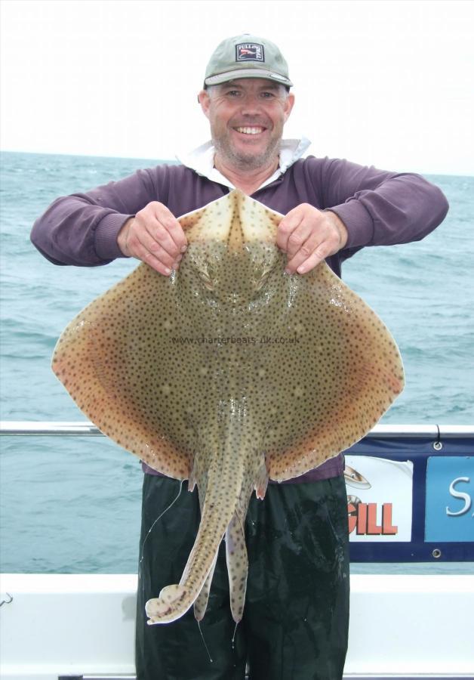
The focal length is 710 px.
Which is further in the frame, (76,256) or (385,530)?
(385,530)

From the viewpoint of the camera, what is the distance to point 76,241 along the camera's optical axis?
236 centimetres

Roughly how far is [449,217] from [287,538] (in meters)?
43.0

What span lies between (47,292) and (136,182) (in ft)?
49.4

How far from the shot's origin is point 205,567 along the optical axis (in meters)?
1.79

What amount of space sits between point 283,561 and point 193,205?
1.33 meters

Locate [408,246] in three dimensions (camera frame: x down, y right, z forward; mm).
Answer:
(-3561, 6560, 27297)

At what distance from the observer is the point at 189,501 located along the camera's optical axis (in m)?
2.51

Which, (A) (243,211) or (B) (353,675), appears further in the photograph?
(B) (353,675)

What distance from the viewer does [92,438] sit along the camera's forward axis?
30.5ft

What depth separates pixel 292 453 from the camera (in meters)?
2.07

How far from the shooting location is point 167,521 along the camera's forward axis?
8.30 feet

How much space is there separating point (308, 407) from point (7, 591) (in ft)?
6.60

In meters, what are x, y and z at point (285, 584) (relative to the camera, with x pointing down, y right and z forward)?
(0.86, 0.17, 2.52)

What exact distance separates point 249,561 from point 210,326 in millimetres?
970

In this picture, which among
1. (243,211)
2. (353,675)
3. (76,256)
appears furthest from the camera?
(353,675)

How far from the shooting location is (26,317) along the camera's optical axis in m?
15.3

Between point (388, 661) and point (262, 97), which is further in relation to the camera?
point (388, 661)

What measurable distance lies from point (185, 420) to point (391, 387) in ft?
1.94

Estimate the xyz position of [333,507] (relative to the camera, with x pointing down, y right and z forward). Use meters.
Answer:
(0.60, 0.35, 2.55)

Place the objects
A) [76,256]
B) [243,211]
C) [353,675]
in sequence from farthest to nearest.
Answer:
[353,675]
[76,256]
[243,211]

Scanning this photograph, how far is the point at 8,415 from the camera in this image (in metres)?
9.89

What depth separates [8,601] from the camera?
3266mm
